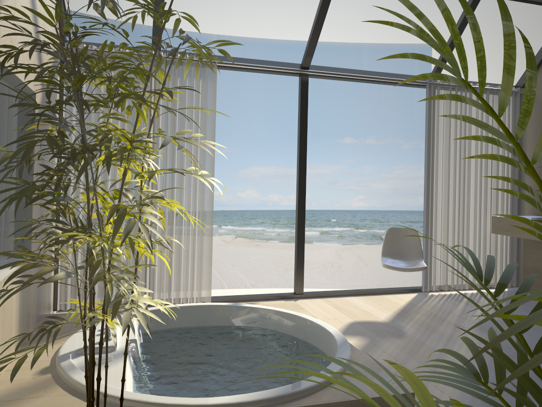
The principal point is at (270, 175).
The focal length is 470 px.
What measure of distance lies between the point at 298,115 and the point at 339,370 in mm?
2545

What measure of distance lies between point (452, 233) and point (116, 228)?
13.5 feet

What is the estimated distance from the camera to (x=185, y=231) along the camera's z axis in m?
3.92

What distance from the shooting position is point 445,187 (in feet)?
15.2

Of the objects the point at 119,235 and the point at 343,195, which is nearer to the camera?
the point at 119,235

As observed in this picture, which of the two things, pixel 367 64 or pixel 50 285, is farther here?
pixel 367 64

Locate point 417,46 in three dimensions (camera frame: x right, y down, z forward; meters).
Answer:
(4.66, -4.10, 14.92)

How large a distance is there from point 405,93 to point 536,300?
1530 cm

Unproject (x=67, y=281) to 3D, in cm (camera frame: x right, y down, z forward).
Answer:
(-157, 82, 362)

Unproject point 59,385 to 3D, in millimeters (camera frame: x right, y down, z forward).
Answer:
(-958, 949, 2117)

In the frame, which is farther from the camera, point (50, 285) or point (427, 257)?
point (427, 257)

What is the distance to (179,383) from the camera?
7.91 feet

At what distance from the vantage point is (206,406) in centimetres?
190

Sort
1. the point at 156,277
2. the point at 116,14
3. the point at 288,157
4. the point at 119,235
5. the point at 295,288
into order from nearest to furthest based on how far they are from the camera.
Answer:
the point at 119,235, the point at 116,14, the point at 156,277, the point at 295,288, the point at 288,157

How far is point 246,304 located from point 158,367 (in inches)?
37.8

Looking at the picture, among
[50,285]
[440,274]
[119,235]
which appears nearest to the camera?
[119,235]

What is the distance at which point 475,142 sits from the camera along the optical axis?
472 centimetres

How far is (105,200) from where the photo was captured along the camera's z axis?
4.09ft

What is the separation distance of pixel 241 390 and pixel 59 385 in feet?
2.79

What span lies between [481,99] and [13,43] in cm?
228

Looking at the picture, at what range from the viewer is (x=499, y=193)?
4832 mm

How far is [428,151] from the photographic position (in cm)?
458

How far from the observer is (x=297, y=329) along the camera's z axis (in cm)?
317
